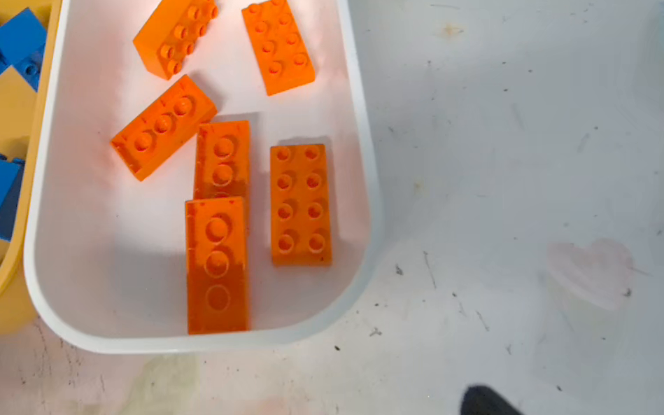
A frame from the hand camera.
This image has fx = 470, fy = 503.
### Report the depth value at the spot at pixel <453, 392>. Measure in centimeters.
25.3 cm or so.

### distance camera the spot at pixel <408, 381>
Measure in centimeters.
25.4 cm, roughly.

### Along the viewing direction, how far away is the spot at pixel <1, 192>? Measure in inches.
About 9.6 in.

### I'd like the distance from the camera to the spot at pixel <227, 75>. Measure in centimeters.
Roughly 30.3 cm.

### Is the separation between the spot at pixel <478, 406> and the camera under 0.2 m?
Yes.

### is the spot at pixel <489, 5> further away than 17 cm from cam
Yes.

